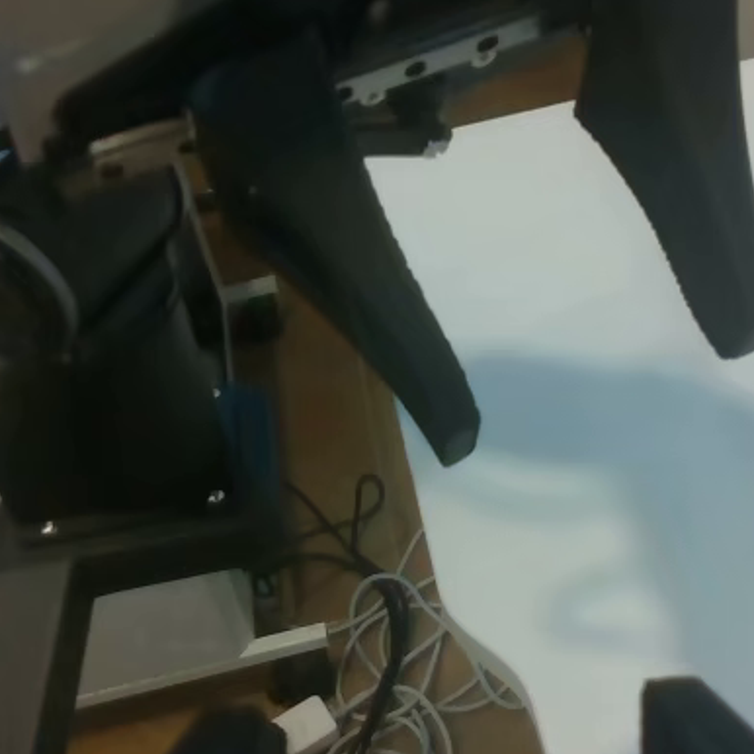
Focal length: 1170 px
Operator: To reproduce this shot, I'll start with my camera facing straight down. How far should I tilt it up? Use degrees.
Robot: Approx. 53°.
